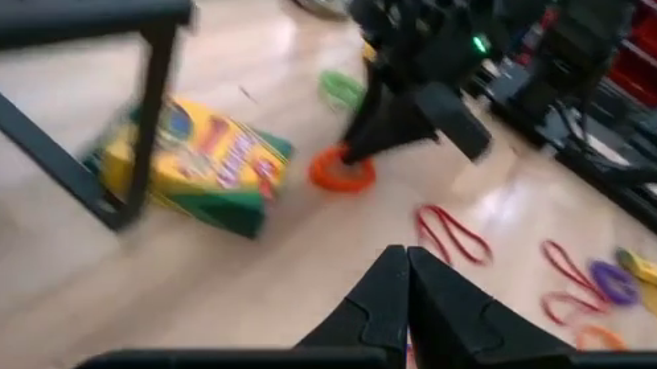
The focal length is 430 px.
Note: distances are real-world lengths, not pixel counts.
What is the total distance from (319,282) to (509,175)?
0.972 feet

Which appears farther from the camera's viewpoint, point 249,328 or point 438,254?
point 438,254

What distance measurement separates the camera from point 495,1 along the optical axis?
0.281m

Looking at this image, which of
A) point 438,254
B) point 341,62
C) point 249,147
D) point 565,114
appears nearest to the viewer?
point 249,147

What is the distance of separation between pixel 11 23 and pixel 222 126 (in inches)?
6.82

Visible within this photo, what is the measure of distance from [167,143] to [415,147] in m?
0.244

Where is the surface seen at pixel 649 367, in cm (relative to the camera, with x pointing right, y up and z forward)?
(2.6, -1.5, 3.2)

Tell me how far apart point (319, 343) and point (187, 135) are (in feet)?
0.782

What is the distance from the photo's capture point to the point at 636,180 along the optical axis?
20.68 inches

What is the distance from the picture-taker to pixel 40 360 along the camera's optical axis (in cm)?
18.9

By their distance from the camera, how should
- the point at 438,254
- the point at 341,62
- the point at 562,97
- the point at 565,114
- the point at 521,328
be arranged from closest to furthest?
the point at 521,328 → the point at 438,254 → the point at 341,62 → the point at 562,97 → the point at 565,114

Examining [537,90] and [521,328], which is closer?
[521,328]

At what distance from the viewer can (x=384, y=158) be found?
15.41 inches

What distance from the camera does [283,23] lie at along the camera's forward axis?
1.635ft

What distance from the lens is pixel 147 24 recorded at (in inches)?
6.14

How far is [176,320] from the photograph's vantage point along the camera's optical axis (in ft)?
0.724

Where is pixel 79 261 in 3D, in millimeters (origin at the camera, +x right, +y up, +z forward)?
(-124, -39, 224)

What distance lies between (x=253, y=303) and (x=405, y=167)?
20.6cm

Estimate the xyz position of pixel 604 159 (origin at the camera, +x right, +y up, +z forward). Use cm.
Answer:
(38.0, 3.5, 55.5)

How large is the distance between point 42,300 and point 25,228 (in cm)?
4.3

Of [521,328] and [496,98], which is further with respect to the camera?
[496,98]

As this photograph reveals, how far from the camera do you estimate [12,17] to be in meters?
0.123

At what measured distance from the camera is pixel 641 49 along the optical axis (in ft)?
11.129
